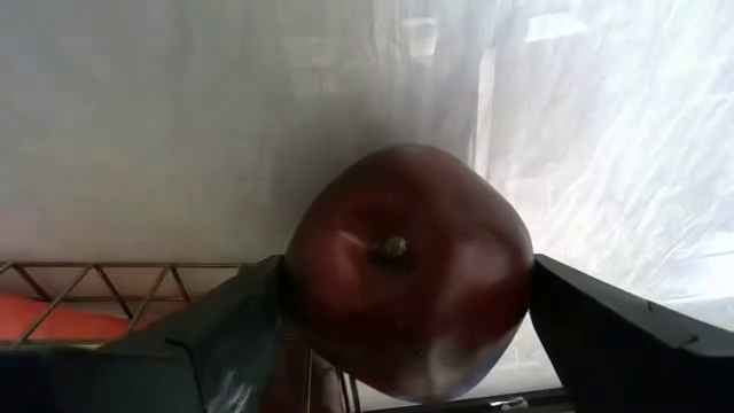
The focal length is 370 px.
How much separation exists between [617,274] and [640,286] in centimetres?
1.7

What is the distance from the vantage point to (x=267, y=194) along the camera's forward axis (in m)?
0.115

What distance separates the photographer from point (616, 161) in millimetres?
117

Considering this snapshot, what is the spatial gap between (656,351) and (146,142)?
0.124 metres

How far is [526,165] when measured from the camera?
11.5 cm

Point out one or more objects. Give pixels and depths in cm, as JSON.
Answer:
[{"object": "dark red apple", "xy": [400, 218], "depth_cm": 8.6}]

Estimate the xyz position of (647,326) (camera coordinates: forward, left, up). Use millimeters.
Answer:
(65, -48, -20)

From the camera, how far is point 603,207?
0.129 metres

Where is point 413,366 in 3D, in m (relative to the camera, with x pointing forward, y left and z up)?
(0.086, -0.010, -0.036)

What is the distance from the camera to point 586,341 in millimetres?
80

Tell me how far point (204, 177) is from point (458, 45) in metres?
0.079

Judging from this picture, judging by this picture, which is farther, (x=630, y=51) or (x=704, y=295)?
(x=704, y=295)

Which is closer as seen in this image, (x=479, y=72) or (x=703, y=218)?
(x=479, y=72)

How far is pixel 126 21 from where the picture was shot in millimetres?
82

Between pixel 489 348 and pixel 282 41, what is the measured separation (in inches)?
3.46

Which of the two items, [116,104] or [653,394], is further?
[116,104]

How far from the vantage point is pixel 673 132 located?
111 mm

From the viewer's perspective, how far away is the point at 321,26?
86 millimetres
